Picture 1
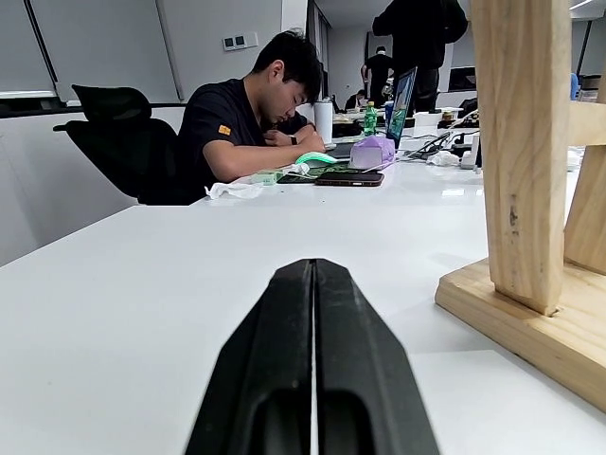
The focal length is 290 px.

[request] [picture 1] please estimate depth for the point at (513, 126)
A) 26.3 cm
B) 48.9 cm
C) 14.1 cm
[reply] C) 14.1 cm
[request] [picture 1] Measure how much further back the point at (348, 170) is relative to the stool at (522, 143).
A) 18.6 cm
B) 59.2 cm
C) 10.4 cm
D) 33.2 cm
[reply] B) 59.2 cm
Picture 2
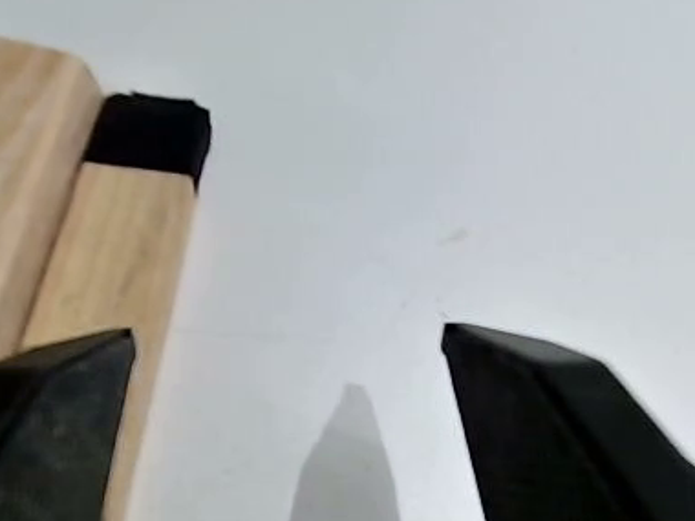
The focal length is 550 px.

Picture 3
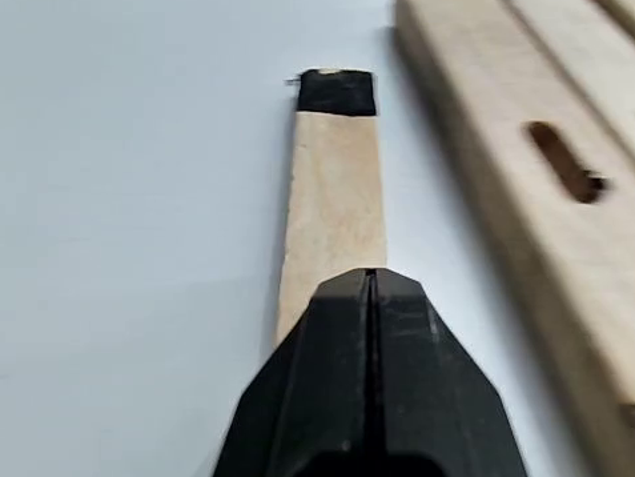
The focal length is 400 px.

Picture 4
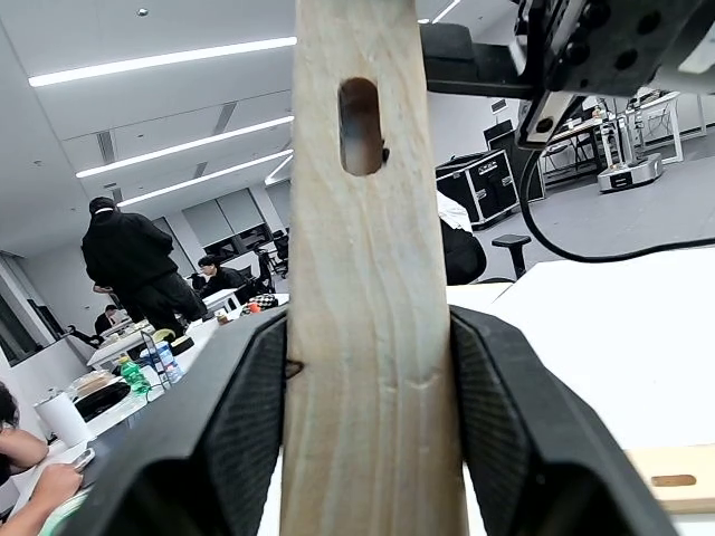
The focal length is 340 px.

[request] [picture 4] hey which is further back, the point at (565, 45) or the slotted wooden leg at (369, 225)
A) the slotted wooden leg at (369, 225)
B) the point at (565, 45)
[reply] B) the point at (565, 45)
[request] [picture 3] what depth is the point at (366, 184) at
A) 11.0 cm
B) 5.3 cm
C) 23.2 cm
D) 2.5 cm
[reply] A) 11.0 cm
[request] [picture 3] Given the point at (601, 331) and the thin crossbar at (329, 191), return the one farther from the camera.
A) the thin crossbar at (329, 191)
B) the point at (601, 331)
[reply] A) the thin crossbar at (329, 191)
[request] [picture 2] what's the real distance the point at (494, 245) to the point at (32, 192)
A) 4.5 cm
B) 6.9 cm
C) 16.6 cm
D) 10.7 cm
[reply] D) 10.7 cm
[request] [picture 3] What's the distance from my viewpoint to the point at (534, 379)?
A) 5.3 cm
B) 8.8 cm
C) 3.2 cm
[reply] B) 8.8 cm
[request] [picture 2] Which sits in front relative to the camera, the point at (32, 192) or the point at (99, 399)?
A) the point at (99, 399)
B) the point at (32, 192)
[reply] A) the point at (99, 399)
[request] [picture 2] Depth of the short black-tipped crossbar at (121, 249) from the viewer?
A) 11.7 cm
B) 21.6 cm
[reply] A) 11.7 cm
